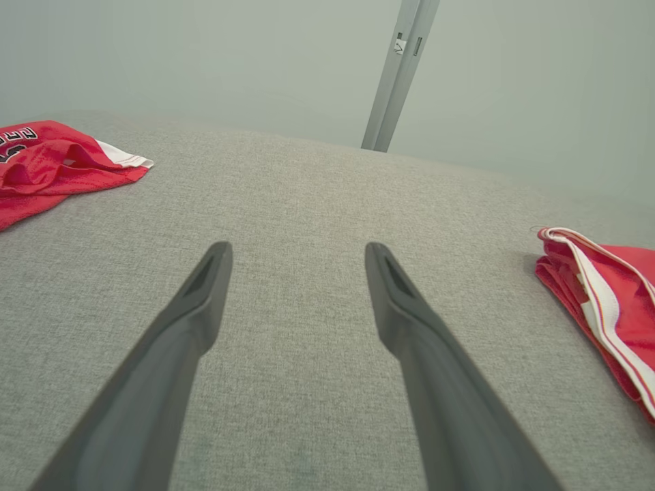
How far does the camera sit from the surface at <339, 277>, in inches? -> Depth: 9 in.
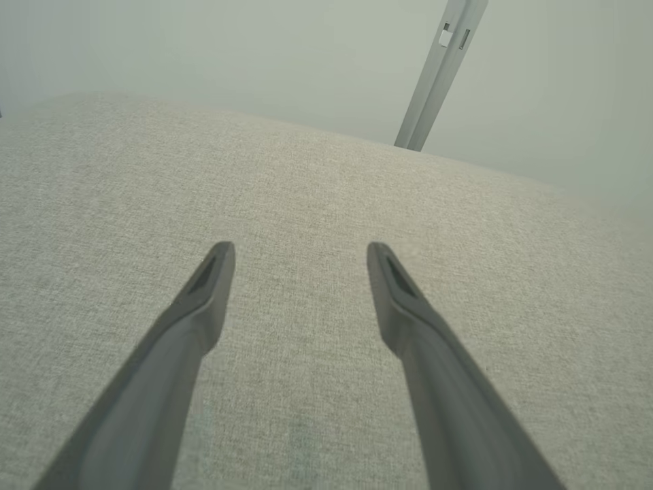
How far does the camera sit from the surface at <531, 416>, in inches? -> Depth: 7 in.
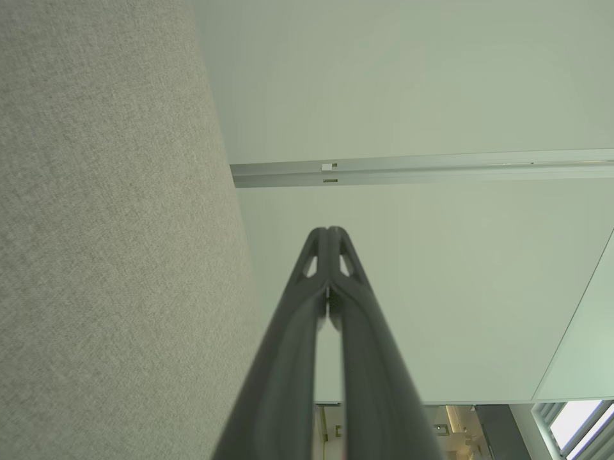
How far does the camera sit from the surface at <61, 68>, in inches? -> Depth: 6 in.
